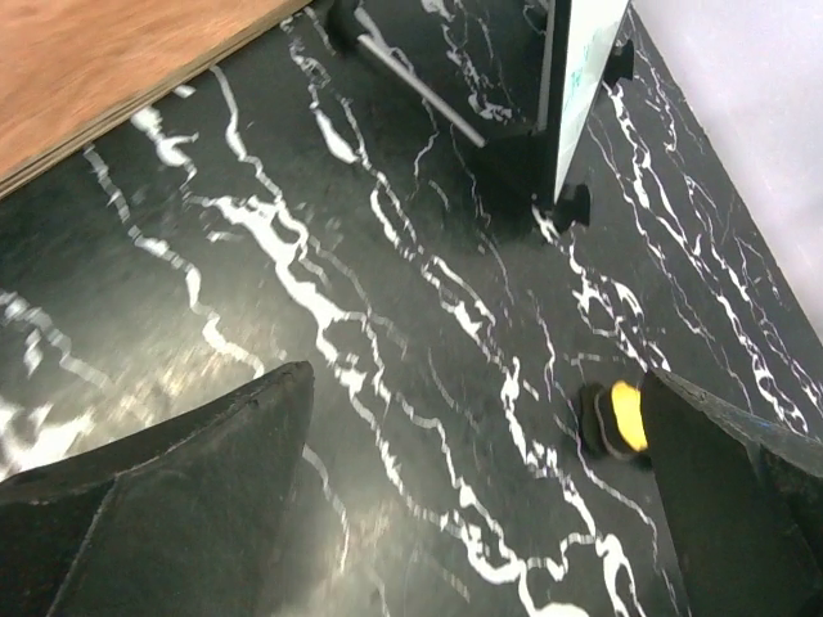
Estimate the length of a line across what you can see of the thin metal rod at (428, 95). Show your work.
Real size: about 8.2 cm
Edge pixels: (360, 35), (483, 144)
Size in pixels = sqrt((483 - 360)^2 + (144 - 35)^2) = 164 px
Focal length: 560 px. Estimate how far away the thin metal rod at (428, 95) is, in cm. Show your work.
Depth = focal length * real size / size in pixels = 560 * 8.2 / 164 = 28.0 cm
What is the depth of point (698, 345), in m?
0.376
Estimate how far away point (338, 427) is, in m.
0.212
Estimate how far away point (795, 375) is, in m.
0.447
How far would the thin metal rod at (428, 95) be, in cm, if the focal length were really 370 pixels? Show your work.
Depth = focal length * real size / size in pixels = 370 * 8.2 / 164 = 18.5 cm
